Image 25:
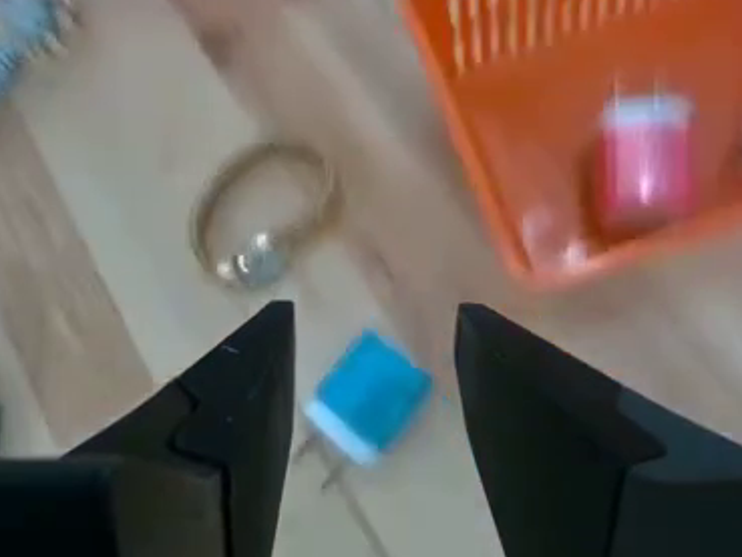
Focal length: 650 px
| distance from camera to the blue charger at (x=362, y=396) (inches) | 7.9 |
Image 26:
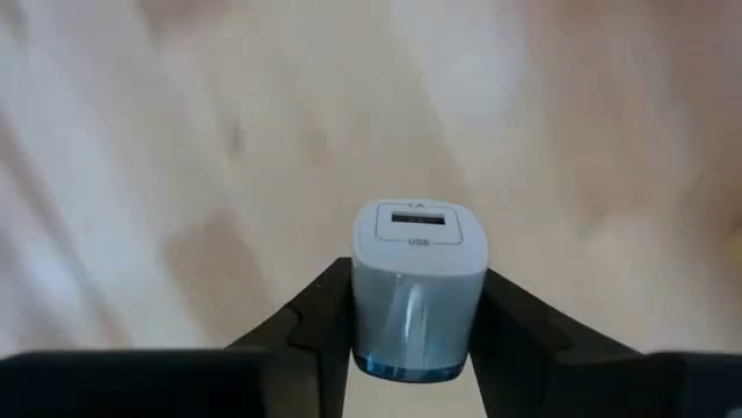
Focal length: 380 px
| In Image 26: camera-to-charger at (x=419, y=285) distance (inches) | 3.0 |
